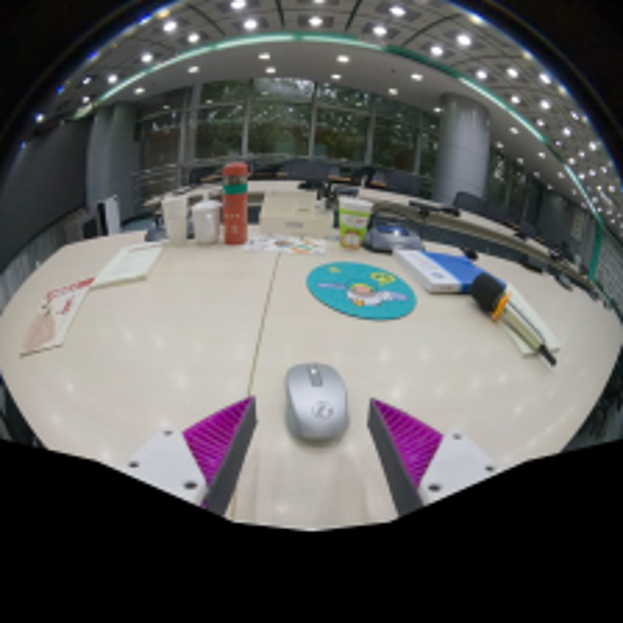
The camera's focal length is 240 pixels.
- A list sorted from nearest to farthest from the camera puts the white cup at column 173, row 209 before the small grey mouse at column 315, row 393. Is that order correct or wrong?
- Wrong.
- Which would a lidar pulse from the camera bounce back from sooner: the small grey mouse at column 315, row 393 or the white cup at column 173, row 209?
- The small grey mouse.
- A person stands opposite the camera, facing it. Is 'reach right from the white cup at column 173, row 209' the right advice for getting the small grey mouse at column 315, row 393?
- No.
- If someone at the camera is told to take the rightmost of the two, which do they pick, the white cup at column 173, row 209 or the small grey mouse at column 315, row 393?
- The small grey mouse.
